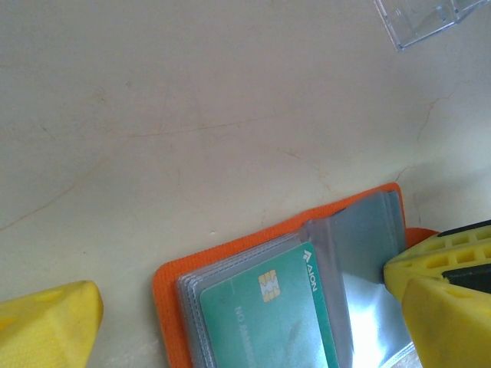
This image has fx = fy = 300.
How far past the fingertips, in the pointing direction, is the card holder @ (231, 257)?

About 2.7cm, forward only.

